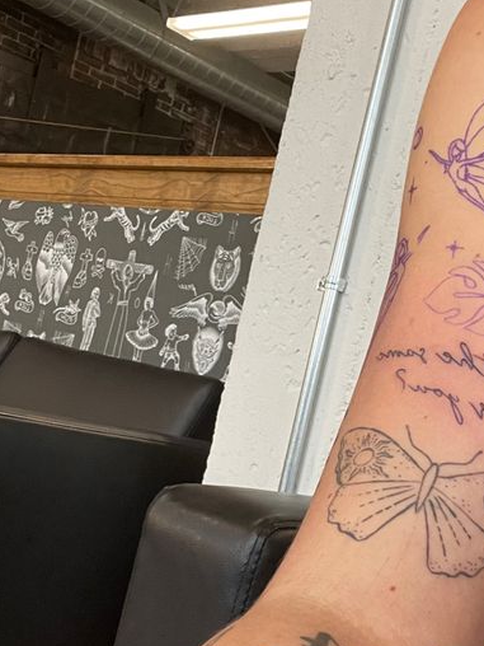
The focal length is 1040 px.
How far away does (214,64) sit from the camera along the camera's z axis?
30.3ft

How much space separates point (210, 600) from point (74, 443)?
827 millimetres

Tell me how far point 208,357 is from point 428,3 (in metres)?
1.73

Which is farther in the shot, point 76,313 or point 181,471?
point 76,313

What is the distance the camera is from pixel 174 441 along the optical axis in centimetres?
177

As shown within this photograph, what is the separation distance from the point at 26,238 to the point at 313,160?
8.60ft

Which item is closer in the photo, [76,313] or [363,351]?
[363,351]

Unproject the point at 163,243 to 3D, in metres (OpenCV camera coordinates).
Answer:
(-0.25, -0.25, 3.45)

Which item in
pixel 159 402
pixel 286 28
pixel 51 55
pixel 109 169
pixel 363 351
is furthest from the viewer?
pixel 51 55

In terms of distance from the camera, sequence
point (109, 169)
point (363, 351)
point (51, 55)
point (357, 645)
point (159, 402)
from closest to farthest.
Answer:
point (357, 645)
point (363, 351)
point (159, 402)
point (109, 169)
point (51, 55)

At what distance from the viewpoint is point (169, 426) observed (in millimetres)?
2431

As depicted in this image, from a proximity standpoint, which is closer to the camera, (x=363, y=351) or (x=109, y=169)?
(x=363, y=351)

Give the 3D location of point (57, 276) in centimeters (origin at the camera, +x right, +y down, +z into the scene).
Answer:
(-67, -16, 391)

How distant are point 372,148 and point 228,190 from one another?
1.62 metres

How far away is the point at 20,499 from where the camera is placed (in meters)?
1.53

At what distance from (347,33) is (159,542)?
1.06 metres

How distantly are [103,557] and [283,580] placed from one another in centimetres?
121

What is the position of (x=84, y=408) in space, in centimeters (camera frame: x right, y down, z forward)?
(-41, 23, 274)

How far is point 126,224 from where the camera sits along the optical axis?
362 centimetres

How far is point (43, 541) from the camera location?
1555 millimetres

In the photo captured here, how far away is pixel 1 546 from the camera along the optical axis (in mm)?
1516

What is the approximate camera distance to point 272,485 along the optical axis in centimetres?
159

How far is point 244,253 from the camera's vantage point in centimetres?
308
